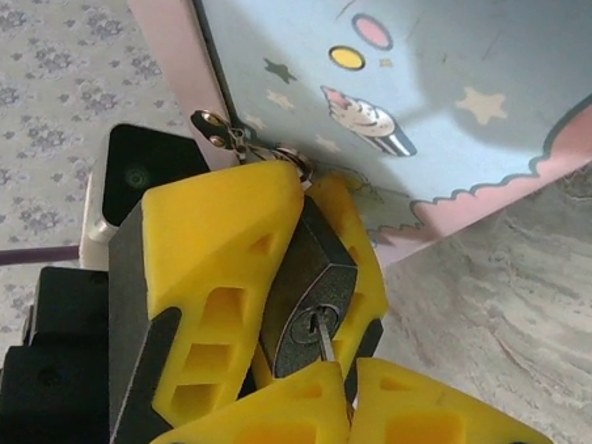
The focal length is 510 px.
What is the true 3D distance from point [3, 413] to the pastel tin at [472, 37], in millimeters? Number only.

138

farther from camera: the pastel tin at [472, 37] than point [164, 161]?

No.

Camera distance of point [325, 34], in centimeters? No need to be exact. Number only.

7

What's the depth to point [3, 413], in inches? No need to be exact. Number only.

5

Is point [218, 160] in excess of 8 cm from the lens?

Yes.

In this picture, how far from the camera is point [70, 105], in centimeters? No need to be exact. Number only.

75

